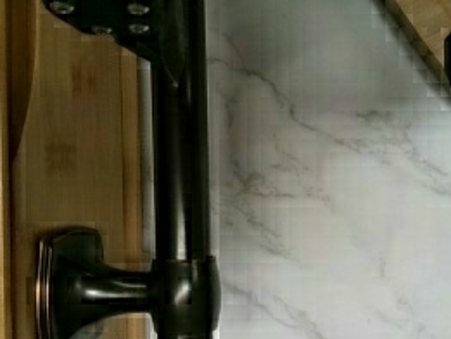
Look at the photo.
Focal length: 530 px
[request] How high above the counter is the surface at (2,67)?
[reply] 5.2 inches
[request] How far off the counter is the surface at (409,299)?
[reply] 0.0 inches
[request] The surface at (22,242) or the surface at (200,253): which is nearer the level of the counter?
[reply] the surface at (200,253)
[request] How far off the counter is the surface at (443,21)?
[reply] 0.7 inches
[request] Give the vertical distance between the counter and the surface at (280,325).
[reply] 0.0 inches
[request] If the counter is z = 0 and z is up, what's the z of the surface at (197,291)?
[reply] 3.7 inches
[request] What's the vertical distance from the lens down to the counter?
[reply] 11.2 inches
